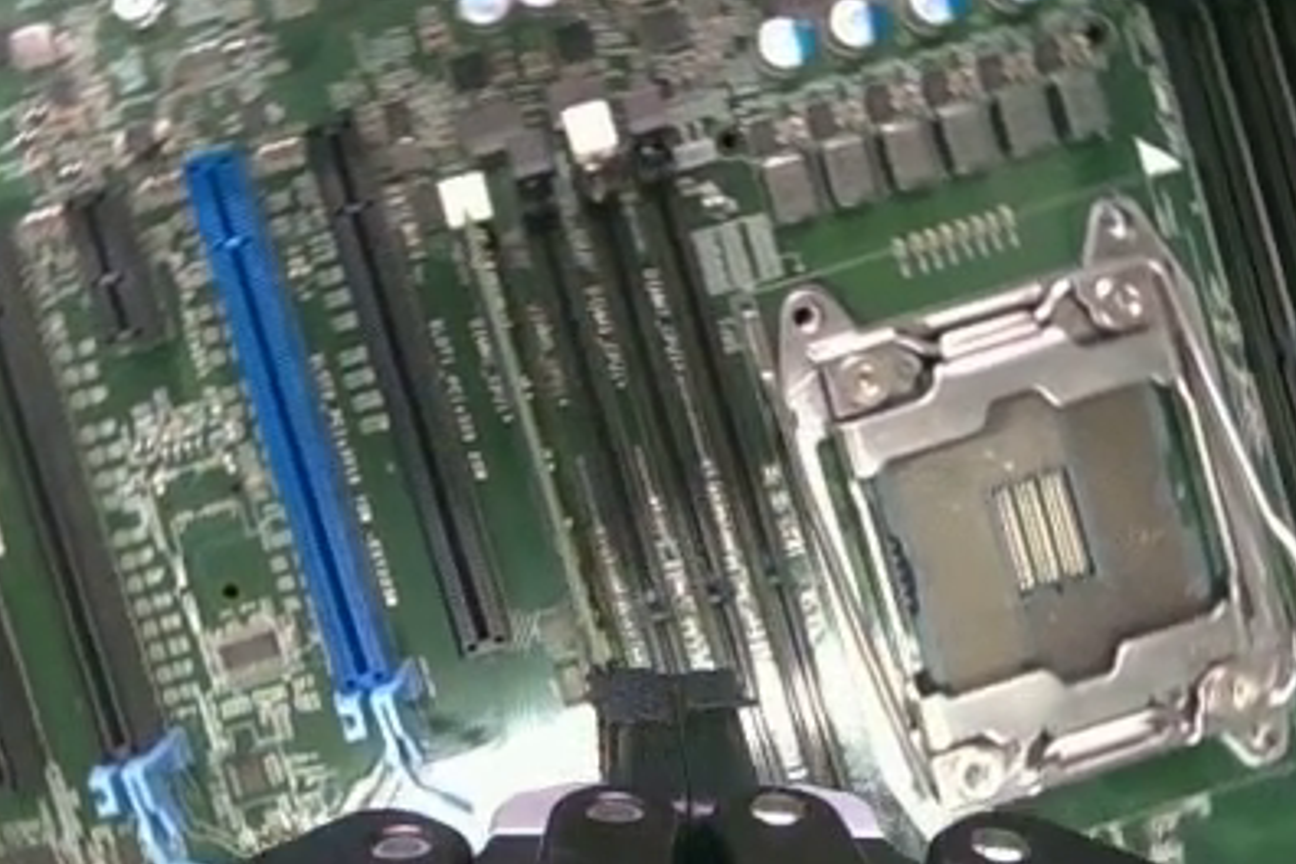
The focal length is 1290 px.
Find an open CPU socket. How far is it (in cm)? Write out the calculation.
Location: (1048, 522)
Opposite edges: (976, 302), (1108, 768)
Span in the image = sqrt((1108 - 976)**2 + (768 - 302)**2) = 484 px
True span ~ 8.3 cm
Distance from the camera = focal length * true span / span in the image = 1290 * 8.3 / 484 = 22.1 cm
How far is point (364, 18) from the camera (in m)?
0.22
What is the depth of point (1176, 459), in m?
0.22
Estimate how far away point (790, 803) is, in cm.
11.1
